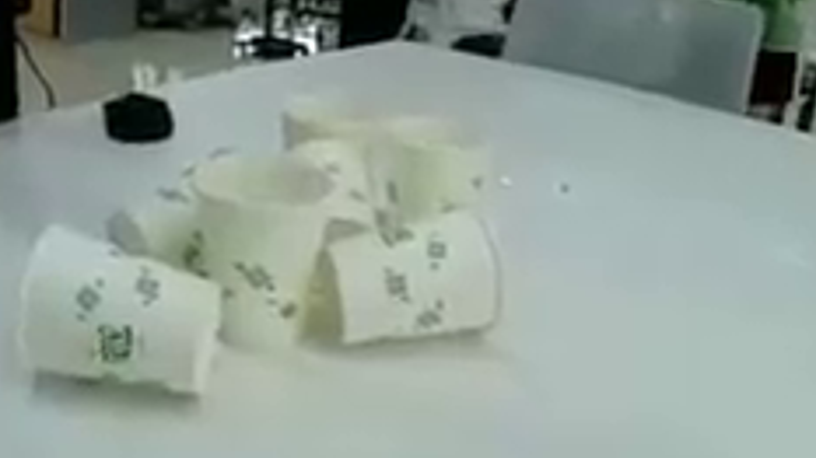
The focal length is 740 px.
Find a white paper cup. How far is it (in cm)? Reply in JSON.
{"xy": [257, 284], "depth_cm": 35.6}
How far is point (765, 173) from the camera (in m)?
0.81
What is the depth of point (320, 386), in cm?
34.9
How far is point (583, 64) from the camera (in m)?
1.25
